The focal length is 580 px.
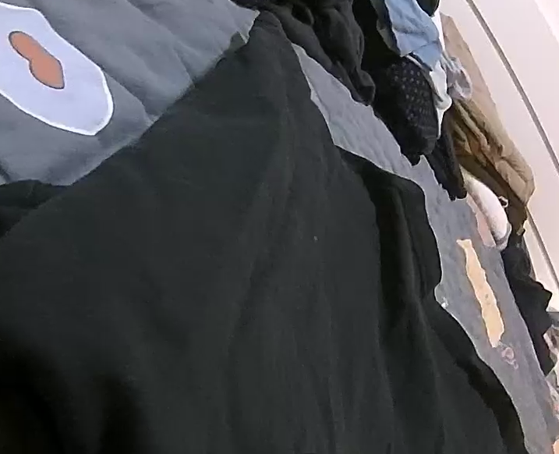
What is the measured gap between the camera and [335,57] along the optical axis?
0.620 m

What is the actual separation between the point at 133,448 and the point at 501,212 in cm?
162.5

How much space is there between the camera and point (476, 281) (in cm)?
95.8

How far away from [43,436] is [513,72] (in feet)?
6.151

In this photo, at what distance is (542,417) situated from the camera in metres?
1.065

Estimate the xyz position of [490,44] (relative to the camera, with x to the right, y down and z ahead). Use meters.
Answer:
(0.671, -0.589, 1.699)

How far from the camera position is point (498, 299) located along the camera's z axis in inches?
44.56

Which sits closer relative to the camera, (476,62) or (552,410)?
(552,410)

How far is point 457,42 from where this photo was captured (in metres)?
1.489

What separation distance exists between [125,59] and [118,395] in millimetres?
185

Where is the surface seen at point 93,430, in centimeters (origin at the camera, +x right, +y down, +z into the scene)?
(-3.5, 3.8, 10.1)

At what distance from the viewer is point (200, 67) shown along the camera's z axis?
1.044 feet

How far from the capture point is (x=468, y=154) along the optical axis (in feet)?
4.956

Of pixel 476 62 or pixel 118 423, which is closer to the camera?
pixel 118 423

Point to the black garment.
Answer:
[220,292]

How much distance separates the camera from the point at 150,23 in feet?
0.960

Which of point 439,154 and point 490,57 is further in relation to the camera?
point 490,57

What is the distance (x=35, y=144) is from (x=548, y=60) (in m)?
1.868
